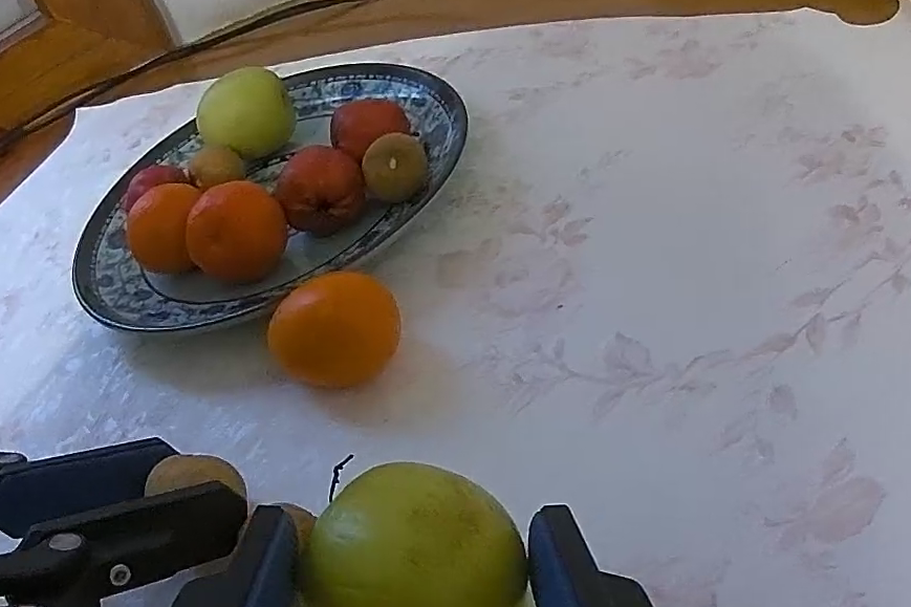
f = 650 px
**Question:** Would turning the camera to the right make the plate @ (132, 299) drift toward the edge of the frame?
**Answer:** Yes

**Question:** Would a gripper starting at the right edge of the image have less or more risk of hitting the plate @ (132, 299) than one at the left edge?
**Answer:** Less

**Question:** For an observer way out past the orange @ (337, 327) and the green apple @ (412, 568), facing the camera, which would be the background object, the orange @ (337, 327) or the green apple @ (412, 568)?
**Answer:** The green apple

